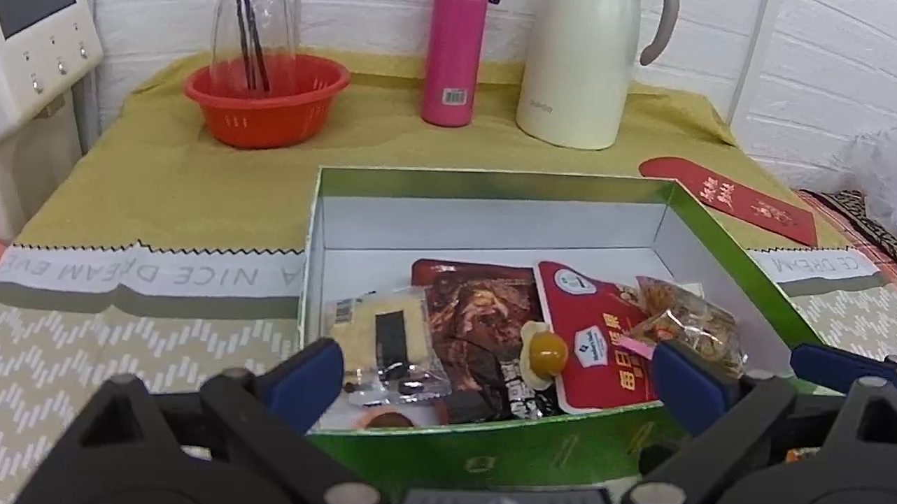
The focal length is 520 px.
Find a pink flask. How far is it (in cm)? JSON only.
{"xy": [457, 41], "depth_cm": 56.8}
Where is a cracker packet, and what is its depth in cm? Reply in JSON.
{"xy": [387, 335], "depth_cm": 27.7}
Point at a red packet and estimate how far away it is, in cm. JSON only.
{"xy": [590, 335], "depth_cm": 29.1}
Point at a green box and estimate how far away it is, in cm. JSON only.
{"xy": [492, 454], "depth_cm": 19.7}
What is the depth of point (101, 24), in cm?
49.1
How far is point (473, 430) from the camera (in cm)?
18.4
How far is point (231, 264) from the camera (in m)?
0.334
